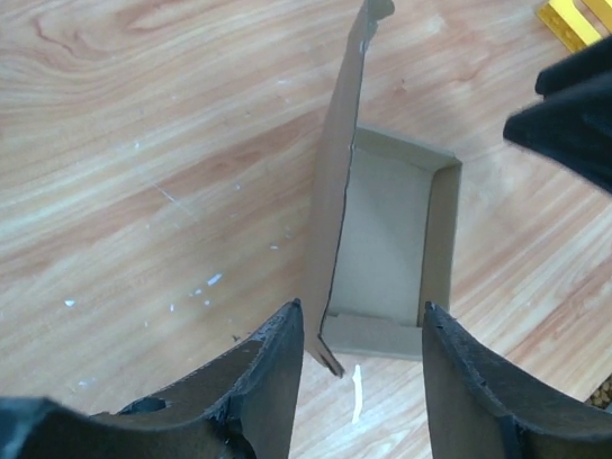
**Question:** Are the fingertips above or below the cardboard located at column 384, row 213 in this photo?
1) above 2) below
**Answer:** 2)

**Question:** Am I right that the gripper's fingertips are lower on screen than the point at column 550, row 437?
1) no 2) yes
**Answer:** 1)

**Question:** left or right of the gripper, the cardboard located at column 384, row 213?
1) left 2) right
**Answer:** 2)

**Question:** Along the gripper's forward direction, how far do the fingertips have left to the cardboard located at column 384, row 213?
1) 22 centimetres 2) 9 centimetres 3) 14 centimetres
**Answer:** 3)

